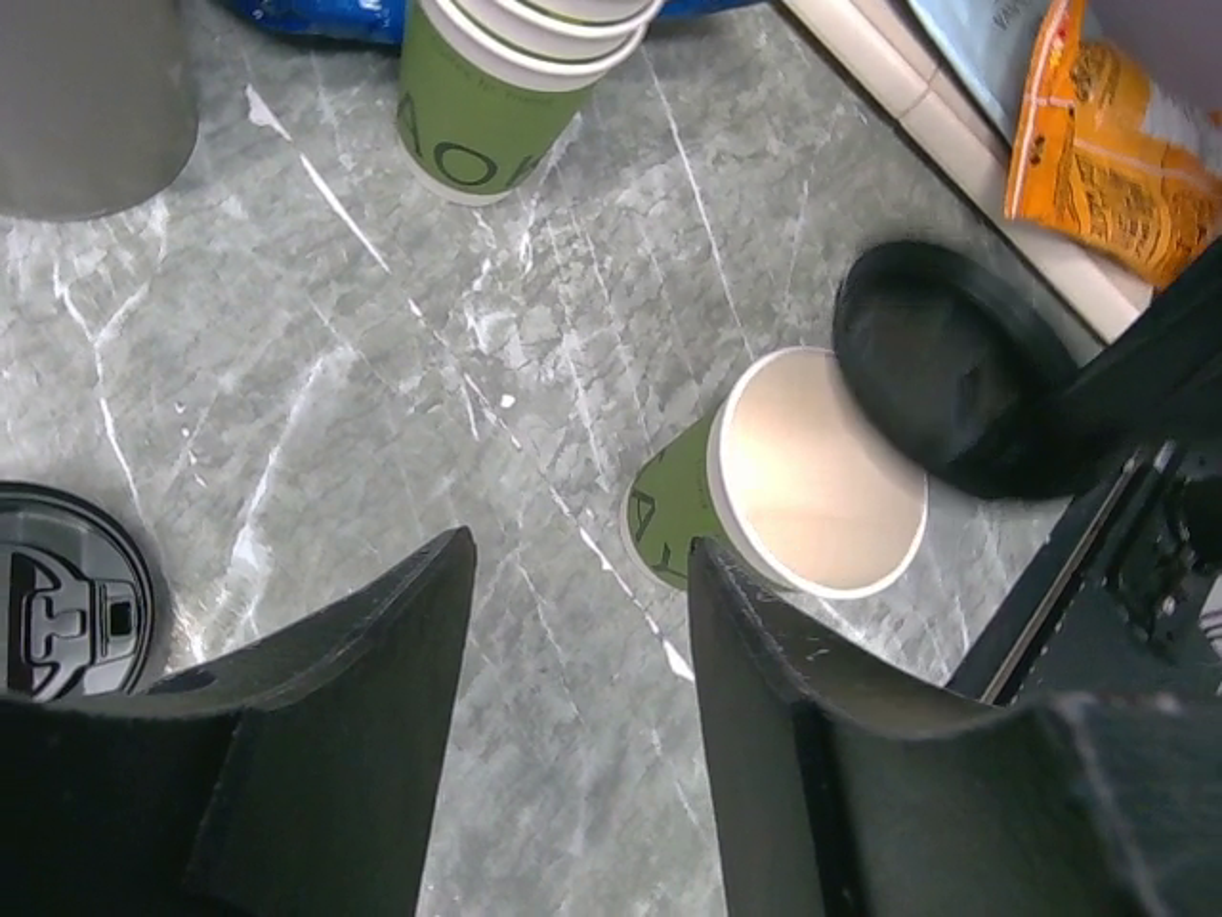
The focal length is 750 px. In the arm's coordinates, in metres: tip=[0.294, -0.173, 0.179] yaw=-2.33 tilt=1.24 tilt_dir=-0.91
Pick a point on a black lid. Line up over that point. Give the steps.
Black lid: at (83, 635)
Going straight down, the gripper lands at: (426, 630)
Error right in the image ≈ -0.113 m
Error up in the image ≈ -0.009 m
Image right, in the arm's axes = (cos(yaw), sin(yaw)) = (cos(-2.33), sin(-2.33)) = (-0.688, -0.725)
Image up, in the arm's axes = (-sin(yaw), cos(yaw)) = (0.725, -0.688)
Move = error right × image right + error up × image up = -0.113 × (-0.688, -0.725) + (-0.009) × (0.725, -0.688) = (0.071, 0.088) m
New position = tip + move = (0.294, -0.173) + (0.071, 0.088) = (0.365, -0.085) m
Length of the move = √(0.071² + 0.088²) = 0.113 m
Lined up before the move (within 0.02 m)? 0.113 ≥ 0.02, so no
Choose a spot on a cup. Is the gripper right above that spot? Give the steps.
Cup: at (783, 476)
Going straight down, the gripper lands at: (426, 630)
Error right in the image ≈ 0.092 m
Error up in the image ≈ 0.044 m
Image right, in the arm's axes = (cos(yaw), sin(yaw)) = (cos(-2.33), sin(-2.33)) = (-0.688, -0.725)
Image up, in the arm's axes = (-sin(yaw), cos(yaw)) = (0.725, -0.688)
Move = error right × image right + error up × image up = 0.092 × (-0.688, -0.725) + 0.044 × (0.725, -0.688) = (-0.031, -0.097) m
New position = tip + move = (0.294, -0.173) + (-0.031, -0.097) = (0.263, -0.270) m
Length of the move = √((-0.031)² + (-0.097)²) = 0.102 m
Lined up (within 0.02 m)? 0.102 ≥ 0.02, so no
